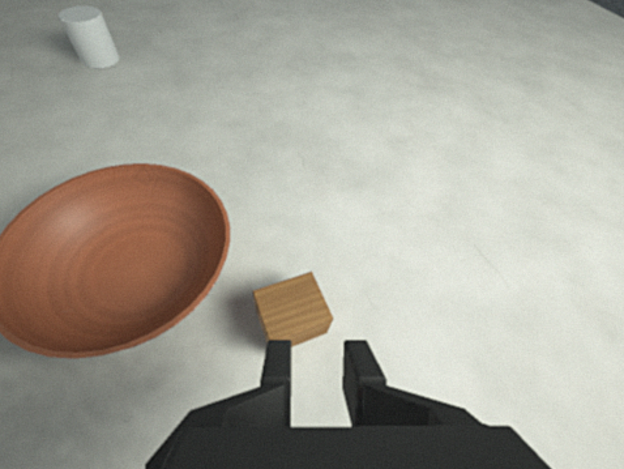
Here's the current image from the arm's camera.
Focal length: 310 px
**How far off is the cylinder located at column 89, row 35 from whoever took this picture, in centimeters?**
about 34.1 cm

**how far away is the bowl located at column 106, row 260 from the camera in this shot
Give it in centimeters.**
about 22.2 cm

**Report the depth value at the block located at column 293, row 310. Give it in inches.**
about 7.3 in

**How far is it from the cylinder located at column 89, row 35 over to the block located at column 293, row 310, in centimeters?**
about 39.1 cm

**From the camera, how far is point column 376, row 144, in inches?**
about 13.1 in

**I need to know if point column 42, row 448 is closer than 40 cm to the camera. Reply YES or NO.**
YES

